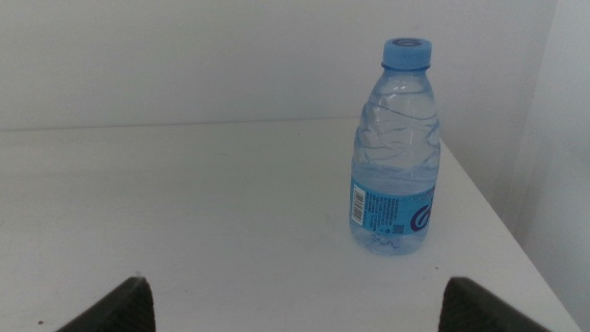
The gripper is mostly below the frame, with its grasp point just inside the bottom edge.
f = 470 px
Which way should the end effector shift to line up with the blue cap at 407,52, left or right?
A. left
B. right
B.
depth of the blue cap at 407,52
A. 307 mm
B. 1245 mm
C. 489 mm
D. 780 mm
A.
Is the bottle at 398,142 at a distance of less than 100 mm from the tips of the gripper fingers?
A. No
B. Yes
A.
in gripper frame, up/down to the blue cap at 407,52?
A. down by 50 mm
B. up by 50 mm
B.
